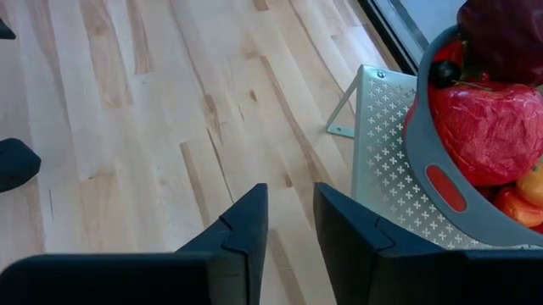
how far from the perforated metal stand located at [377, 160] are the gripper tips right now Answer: 0.186 m
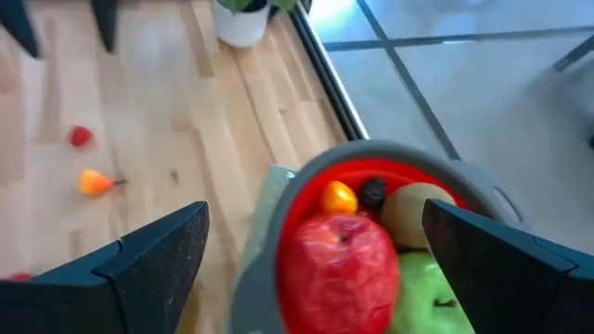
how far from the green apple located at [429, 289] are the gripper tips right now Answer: 0.141 m
